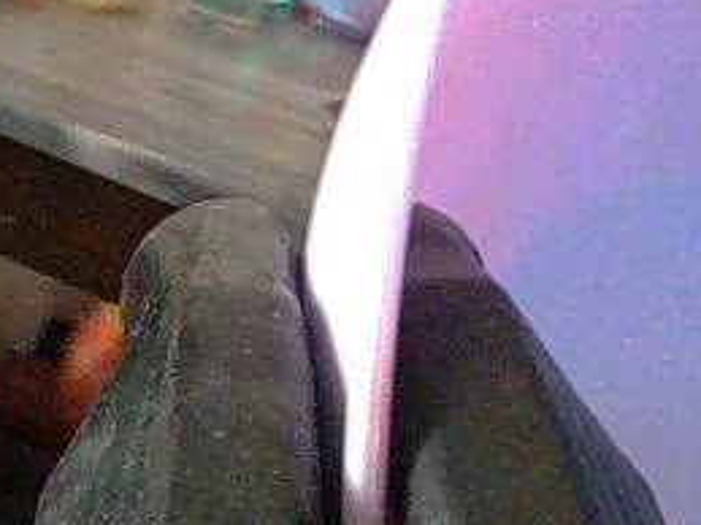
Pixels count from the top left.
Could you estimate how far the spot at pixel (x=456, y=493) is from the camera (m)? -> Looks like 0.062 m.
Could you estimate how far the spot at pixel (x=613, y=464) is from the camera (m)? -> Looks like 0.068 m.
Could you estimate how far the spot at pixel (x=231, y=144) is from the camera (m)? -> Looks like 0.579 m.
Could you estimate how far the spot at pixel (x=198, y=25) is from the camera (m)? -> Looks like 0.823 m.
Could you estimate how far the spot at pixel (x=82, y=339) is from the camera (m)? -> Looks like 1.162 m.
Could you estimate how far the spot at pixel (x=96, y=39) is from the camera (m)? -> Looks like 0.683 m.
